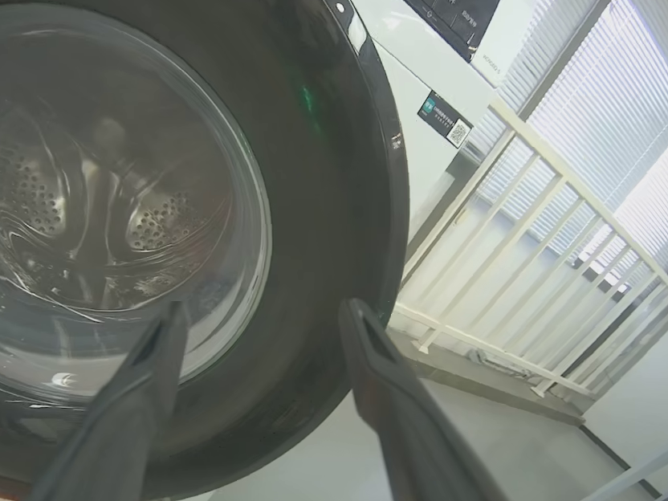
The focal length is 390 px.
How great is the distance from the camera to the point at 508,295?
226.8 centimetres

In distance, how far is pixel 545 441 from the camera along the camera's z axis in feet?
7.373

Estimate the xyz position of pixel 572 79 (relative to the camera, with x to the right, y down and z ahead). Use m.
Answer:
(0.920, -0.662, 1.713)

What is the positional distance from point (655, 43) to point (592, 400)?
92.49 inches

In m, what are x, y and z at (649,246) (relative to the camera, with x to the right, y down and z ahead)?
(1.806, -0.014, 2.537)

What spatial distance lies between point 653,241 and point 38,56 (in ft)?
9.957

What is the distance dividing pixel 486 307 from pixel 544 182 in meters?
0.670

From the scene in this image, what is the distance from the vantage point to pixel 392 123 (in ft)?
0.863

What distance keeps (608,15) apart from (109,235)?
1.965 meters

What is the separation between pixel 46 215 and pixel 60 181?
0.124 feet

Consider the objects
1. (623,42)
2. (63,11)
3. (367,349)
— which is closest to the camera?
(367,349)

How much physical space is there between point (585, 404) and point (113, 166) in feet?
11.674

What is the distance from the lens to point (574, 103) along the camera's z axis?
1.773 metres

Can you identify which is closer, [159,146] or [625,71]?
[159,146]

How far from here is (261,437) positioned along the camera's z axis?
0.338 metres

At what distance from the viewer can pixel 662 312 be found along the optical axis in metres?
2.928

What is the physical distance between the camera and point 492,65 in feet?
1.341

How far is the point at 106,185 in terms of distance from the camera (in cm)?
33.7

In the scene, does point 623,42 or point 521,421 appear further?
point 521,421

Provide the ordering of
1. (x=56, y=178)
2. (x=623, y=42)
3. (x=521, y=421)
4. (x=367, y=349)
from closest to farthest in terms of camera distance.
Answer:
(x=367, y=349) → (x=56, y=178) → (x=623, y=42) → (x=521, y=421)

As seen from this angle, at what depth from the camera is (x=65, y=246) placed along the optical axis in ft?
1.136

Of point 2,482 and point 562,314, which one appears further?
point 562,314

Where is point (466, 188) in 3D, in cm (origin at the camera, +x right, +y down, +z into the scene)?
(55.8, -26.1, 181.7)
